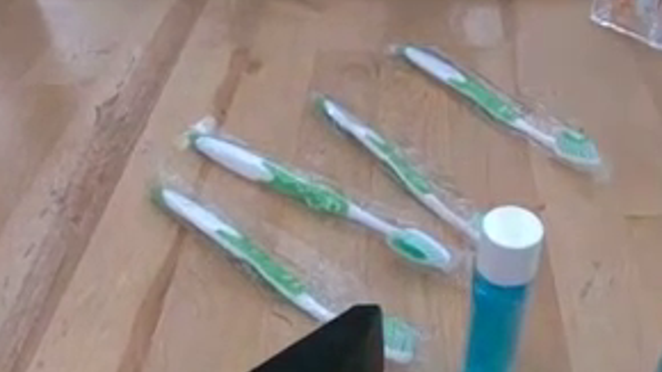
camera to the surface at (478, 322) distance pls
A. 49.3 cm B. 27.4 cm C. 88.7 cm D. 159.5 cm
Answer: B.
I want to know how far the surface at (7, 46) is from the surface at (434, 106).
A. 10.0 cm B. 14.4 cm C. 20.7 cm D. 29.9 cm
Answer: D.
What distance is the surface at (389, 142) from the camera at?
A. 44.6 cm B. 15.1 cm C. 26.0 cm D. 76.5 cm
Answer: A.
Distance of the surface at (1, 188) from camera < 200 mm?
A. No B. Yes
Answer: A.
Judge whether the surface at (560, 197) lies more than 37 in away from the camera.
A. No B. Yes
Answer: A.
